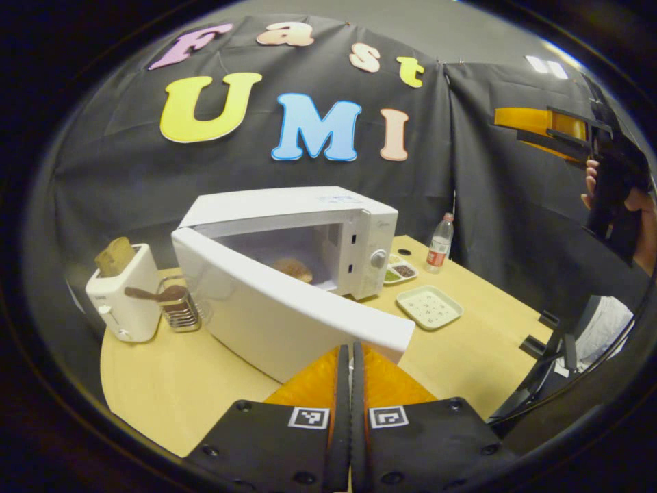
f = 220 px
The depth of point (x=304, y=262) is 60.1 centimetres.
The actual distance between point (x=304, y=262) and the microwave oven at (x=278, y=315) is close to 43.3 centimetres.
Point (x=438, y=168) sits 96.6 centimetres from the camera.
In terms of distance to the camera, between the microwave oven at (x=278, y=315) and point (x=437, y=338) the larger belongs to point (x=437, y=338).
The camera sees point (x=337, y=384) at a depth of 8.6 centimetres.
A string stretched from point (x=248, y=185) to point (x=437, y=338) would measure 75.9 centimetres.
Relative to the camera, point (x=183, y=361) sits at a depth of 29.9 centimetres.
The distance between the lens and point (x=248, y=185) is 69.5 centimetres.
